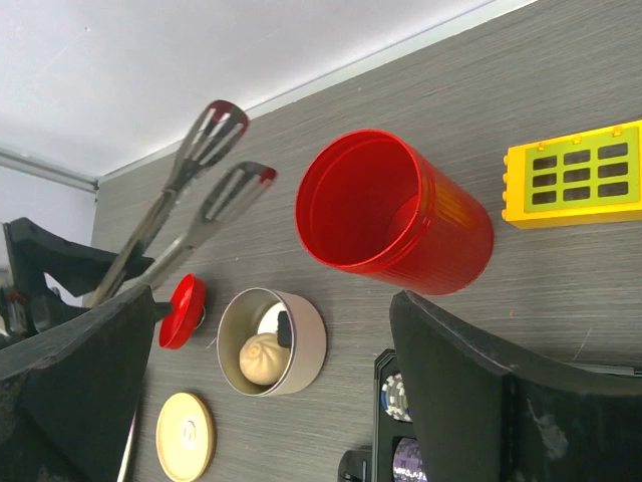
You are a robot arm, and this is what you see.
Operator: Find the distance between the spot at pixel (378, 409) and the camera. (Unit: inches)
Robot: Its depth is about 14.8 inches.
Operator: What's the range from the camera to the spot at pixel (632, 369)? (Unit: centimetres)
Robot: The spot at pixel (632, 369) sits about 29.1 centimetres away.
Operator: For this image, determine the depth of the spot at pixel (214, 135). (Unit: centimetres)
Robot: The camera is 29.7 centimetres from the spot at pixel (214, 135).
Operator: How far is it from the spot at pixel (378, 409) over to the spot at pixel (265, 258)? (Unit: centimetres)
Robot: Roughly 25.9 centimetres in a straight line.
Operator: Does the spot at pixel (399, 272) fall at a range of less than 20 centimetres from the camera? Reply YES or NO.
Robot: NO.
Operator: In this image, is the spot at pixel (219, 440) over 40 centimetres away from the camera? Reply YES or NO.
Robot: YES.
